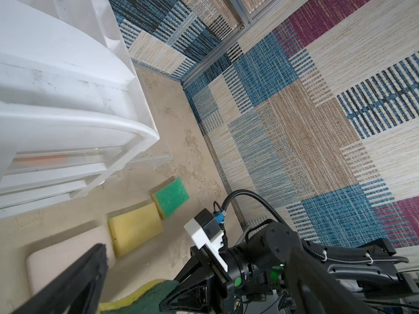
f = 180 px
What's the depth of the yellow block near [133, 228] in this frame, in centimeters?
38.8
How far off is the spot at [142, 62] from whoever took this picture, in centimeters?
68.8
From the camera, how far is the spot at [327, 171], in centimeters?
70.4
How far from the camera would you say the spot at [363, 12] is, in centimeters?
59.8
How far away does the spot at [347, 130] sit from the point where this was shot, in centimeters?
66.0
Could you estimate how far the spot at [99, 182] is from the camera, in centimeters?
30.2
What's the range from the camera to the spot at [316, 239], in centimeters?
75.5
